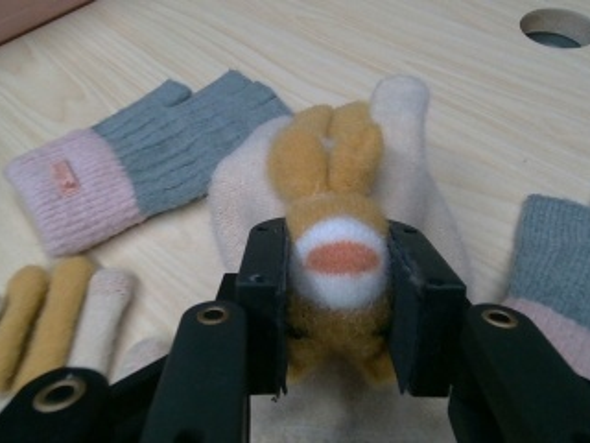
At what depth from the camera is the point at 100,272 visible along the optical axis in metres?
0.188

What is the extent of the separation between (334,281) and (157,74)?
25.2 centimetres

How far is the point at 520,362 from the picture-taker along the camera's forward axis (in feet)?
0.183

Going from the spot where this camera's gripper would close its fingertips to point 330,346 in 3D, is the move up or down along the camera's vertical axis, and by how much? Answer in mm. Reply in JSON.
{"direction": "down", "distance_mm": 20}

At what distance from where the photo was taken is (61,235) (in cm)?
19.2

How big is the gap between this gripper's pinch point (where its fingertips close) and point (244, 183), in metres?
0.028

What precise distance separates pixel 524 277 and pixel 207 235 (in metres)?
0.145

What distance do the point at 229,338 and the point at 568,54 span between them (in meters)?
0.290

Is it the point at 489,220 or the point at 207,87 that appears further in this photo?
the point at 207,87

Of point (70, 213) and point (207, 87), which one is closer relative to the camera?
point (70, 213)

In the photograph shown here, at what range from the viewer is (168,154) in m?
0.221

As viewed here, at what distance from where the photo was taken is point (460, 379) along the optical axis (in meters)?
0.068

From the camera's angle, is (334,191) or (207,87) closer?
(334,191)

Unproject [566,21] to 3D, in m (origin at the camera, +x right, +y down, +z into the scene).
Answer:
(0.191, -0.141, 0.281)

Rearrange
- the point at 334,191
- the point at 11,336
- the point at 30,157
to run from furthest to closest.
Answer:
the point at 30,157, the point at 11,336, the point at 334,191

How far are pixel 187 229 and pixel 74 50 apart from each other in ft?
0.673

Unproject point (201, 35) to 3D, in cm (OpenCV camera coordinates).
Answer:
(-7.0, -14.0, 30.1)

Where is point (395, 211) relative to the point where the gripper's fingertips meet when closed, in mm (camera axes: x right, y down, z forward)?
(22, -9, 6)

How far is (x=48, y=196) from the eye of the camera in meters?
0.199

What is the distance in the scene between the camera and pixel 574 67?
0.801 feet

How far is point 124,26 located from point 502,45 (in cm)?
28.2

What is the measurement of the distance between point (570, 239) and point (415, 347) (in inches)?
5.76

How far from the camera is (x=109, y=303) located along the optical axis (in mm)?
180

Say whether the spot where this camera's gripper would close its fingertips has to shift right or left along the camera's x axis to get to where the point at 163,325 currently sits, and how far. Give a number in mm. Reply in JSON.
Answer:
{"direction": "left", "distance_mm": 67}

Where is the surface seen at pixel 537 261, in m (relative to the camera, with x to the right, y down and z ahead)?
(0.103, 0.017, 0.170)

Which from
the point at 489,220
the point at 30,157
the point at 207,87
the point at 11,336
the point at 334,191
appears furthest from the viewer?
the point at 207,87

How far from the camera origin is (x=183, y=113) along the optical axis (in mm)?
239
